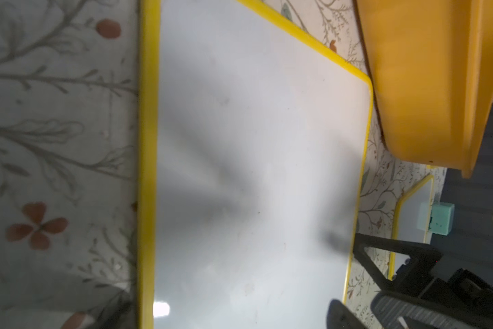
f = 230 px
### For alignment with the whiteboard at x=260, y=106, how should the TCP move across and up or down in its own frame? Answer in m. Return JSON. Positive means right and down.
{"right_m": 0.017, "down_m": -0.065}

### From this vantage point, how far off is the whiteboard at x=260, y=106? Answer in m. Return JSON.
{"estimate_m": 0.127}

